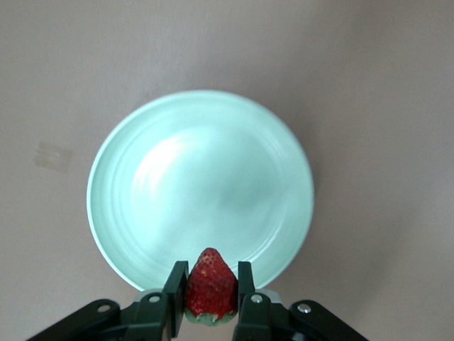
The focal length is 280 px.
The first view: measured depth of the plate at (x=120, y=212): 25.3 centimeters
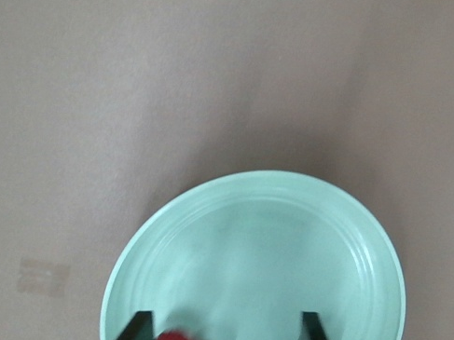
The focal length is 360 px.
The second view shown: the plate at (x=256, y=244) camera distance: 24.1 centimeters
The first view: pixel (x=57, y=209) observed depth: 25.6 centimeters
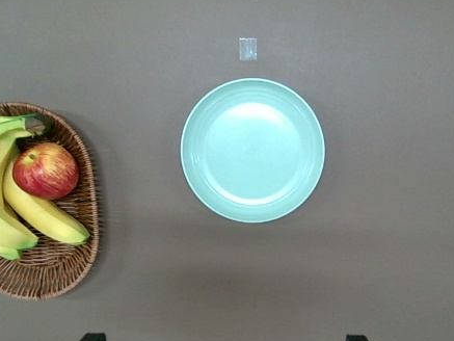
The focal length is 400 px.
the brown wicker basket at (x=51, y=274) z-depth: 60.5 centimeters
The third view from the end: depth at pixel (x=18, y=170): 24.6 centimeters
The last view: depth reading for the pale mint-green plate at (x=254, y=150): 57.3 centimeters
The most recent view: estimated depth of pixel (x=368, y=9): 54.9 centimeters
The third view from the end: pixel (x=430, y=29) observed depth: 25.3 centimeters
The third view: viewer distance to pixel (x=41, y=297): 59.3 centimeters
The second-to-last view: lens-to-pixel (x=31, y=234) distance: 23.2 centimeters
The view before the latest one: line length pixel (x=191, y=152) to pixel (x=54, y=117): 8.5 centimeters
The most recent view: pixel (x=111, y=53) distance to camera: 58.2 centimeters
